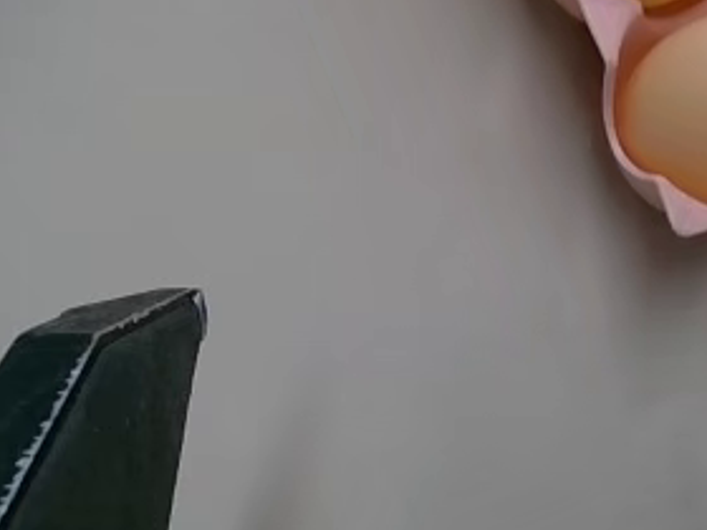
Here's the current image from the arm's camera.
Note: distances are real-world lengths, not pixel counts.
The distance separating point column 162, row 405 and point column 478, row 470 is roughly 0.091m.
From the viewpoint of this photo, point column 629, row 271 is 0.192m away.
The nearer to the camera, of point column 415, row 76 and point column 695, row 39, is point column 695, row 39.
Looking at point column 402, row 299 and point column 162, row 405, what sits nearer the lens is point column 162, row 405.
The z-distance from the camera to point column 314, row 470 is 0.167m.
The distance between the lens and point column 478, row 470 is 0.170m.
